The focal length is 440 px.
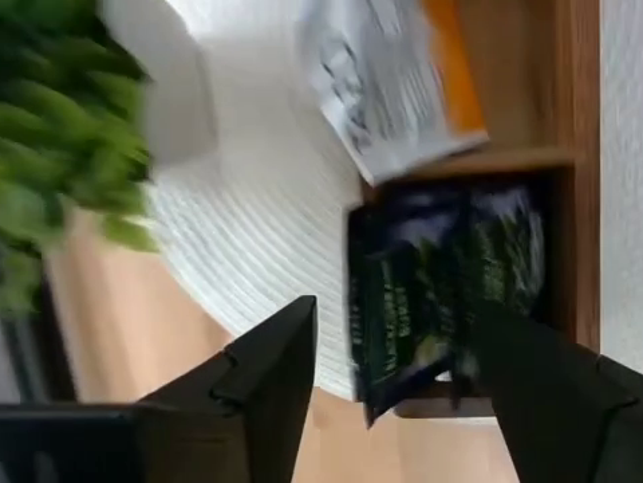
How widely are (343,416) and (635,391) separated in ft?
0.609

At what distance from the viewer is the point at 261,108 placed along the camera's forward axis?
203 millimetres

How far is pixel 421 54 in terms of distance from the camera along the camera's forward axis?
0.145 m

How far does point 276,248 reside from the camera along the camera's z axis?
21.5cm

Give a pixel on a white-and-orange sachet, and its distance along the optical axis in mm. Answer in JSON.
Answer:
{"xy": [390, 74], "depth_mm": 135}

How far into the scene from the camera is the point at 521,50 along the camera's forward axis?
0.167m

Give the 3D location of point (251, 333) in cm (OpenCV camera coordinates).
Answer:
(-1.3, 1.7, 8.4)

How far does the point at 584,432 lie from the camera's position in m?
0.060

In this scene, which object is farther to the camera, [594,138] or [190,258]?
[190,258]

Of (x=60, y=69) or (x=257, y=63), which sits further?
(x=257, y=63)

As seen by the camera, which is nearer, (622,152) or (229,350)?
(229,350)

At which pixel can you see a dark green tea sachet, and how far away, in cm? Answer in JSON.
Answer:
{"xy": [442, 289], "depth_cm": 13.7}

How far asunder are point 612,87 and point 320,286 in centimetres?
15.5

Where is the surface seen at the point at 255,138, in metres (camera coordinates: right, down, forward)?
(-0.030, -0.048, 0.206)

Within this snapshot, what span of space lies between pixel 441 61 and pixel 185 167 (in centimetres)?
12.9

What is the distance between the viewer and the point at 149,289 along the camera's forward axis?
23.6 centimetres

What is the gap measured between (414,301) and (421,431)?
0.116m

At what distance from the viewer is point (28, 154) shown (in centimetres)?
9.7

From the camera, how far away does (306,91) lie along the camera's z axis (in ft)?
0.646
